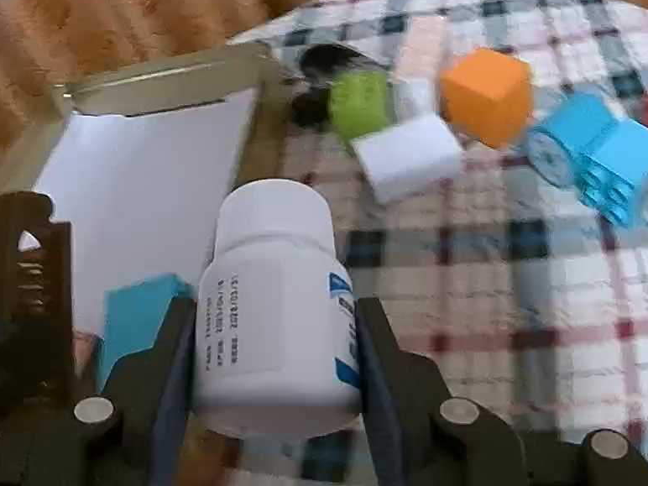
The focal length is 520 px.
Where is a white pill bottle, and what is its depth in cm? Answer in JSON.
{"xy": [274, 314], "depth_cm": 9.8}
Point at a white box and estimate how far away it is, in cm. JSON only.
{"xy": [408, 156], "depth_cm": 26.5}
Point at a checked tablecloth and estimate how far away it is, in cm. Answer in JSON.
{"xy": [643, 356], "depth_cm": 16.0}
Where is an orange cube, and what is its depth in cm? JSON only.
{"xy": [485, 96], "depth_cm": 25.4}
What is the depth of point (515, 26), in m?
0.338
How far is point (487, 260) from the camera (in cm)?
22.7
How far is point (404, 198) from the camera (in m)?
0.274
